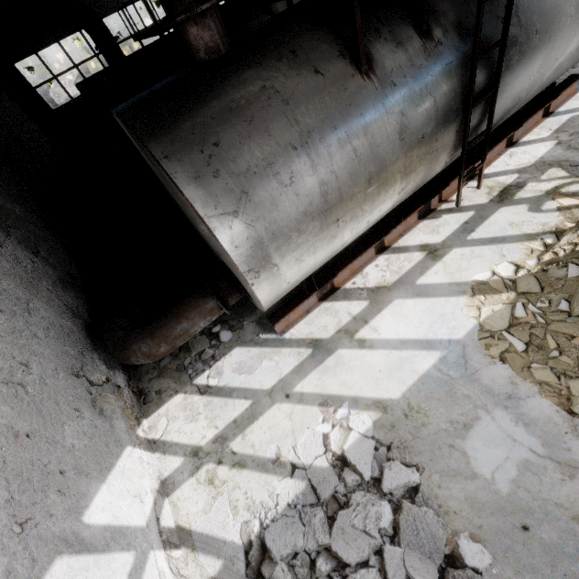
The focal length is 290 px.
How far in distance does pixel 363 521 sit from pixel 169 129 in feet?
15.8

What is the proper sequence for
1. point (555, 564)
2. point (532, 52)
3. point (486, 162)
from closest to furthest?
point (555, 564)
point (532, 52)
point (486, 162)

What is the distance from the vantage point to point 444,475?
3.37m

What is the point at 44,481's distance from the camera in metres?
2.83

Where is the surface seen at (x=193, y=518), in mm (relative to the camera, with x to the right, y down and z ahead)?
(-1285, 3067, 3951)

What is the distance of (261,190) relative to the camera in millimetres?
3362

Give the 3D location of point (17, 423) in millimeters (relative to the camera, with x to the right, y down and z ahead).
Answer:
(-2772, 1368, 3006)

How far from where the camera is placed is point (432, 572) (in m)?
2.90

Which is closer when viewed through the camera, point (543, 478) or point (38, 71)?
point (543, 478)

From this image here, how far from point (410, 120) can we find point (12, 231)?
7.25m

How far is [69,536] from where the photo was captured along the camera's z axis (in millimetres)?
2685

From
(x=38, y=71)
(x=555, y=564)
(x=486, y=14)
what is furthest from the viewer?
(x=38, y=71)

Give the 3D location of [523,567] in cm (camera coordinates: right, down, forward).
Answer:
(221, 262, 277)

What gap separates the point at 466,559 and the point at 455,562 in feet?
0.36

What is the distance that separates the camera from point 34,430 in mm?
3120

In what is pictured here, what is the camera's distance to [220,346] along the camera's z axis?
5.61 metres

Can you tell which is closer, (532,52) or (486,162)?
(532,52)

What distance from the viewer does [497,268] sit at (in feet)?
15.5

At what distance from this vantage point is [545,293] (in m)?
4.03

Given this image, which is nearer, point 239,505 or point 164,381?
point 239,505

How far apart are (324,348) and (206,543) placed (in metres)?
2.99

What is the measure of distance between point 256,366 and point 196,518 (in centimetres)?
217

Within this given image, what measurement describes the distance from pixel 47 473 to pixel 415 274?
18.2ft
